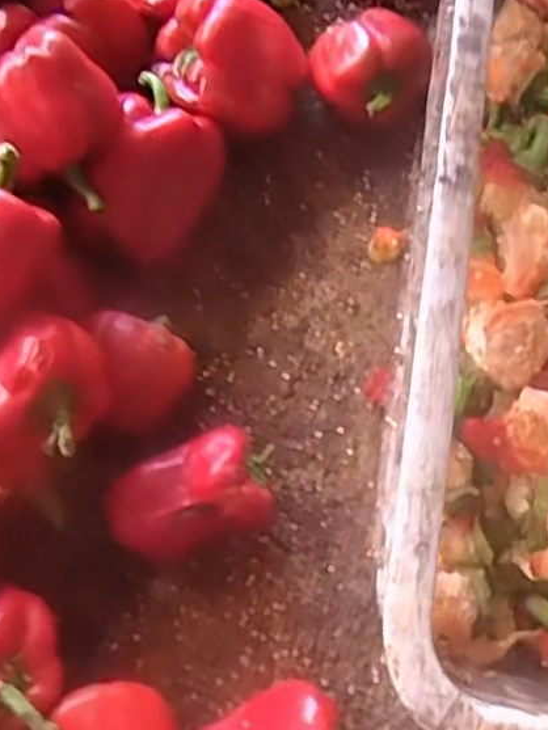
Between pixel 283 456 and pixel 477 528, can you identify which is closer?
pixel 477 528

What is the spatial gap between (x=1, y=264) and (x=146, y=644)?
0.858 feet

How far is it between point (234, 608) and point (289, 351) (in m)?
0.180

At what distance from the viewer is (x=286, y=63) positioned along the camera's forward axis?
0.569m

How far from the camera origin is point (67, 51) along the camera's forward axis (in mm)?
499

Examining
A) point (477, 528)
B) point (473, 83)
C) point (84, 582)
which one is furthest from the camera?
point (84, 582)

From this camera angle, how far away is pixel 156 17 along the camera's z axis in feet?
1.930

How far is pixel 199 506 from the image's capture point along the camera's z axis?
0.555m

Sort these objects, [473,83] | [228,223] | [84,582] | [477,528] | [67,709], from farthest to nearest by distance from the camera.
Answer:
[228,223] > [84,582] > [67,709] > [477,528] > [473,83]

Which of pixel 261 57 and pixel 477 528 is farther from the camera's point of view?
pixel 261 57

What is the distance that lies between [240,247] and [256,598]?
248 mm

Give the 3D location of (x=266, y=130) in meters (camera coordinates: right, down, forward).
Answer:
(-0.005, -0.174, 0.584)

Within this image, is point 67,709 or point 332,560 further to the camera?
point 332,560

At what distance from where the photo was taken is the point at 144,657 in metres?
0.545

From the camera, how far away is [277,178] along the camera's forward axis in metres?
0.612

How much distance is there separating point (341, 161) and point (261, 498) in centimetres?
26.2

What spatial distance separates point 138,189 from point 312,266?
0.462 feet

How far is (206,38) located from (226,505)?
31.9cm

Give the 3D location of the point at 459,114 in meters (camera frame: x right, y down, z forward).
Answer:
(0.077, -0.103, 0.320)

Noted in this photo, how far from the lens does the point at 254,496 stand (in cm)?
56.3

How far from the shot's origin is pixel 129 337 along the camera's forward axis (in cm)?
53.0

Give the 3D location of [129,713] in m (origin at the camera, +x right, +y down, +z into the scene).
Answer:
(-0.081, 0.197, 0.484)

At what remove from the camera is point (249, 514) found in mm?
558
